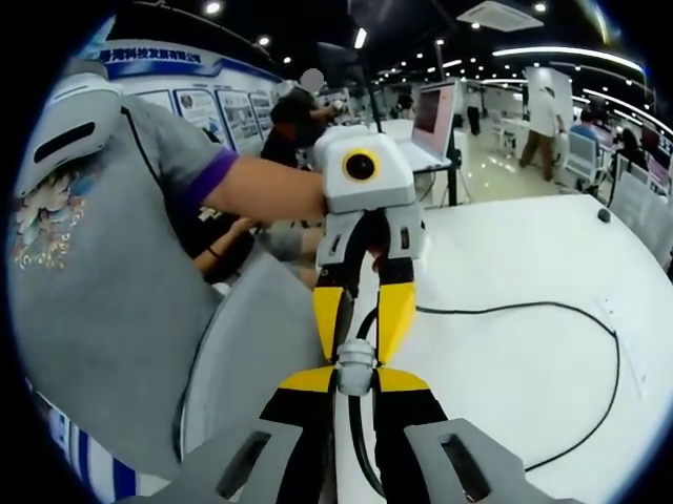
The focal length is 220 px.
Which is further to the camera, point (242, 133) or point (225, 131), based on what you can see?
point (242, 133)

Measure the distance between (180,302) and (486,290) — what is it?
1.638 feet

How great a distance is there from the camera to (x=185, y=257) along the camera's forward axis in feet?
0.833

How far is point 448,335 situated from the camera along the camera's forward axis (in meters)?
0.328

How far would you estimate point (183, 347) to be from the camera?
0.191 m

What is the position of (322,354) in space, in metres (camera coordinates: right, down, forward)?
(-0.043, 0.158, 0.361)

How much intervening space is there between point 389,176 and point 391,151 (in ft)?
0.068

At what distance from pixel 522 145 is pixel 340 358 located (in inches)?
177.67

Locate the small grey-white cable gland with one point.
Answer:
[357,366]

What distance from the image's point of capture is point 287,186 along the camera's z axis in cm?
29.5

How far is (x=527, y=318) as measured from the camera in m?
0.297

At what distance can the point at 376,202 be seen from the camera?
18.5 centimetres

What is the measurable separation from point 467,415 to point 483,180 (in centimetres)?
334.2

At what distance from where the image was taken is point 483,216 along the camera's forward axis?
55.8 cm

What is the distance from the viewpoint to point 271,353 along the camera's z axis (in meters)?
0.288

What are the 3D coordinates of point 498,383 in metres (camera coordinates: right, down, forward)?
(0.224, 0.179, 0.237)

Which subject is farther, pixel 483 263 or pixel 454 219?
pixel 454 219

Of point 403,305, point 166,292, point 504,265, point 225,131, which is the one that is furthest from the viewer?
point 225,131
